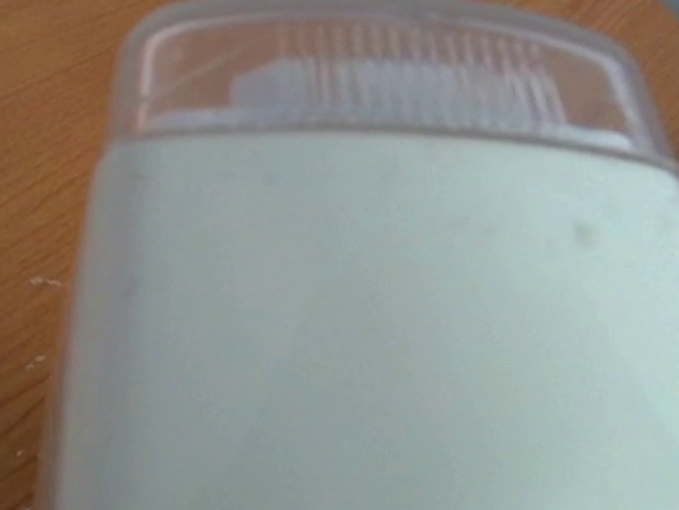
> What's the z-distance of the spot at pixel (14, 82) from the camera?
27.8 cm.
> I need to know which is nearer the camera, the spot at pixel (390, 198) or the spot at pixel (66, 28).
The spot at pixel (390, 198).
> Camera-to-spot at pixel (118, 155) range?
6.7 cm.
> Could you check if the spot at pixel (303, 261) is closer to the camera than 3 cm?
No.
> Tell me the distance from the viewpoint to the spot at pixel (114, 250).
6.3 cm.
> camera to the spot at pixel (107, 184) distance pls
6.6 cm.
